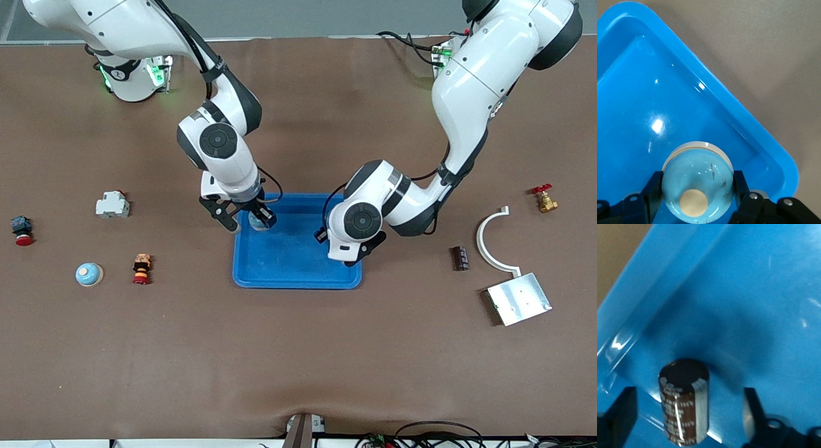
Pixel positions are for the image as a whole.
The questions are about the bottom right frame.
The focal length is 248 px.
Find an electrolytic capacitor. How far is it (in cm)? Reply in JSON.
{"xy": [684, 402], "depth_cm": 13.6}
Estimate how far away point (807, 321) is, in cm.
13.2
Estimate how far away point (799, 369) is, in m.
0.15
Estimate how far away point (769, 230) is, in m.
0.11
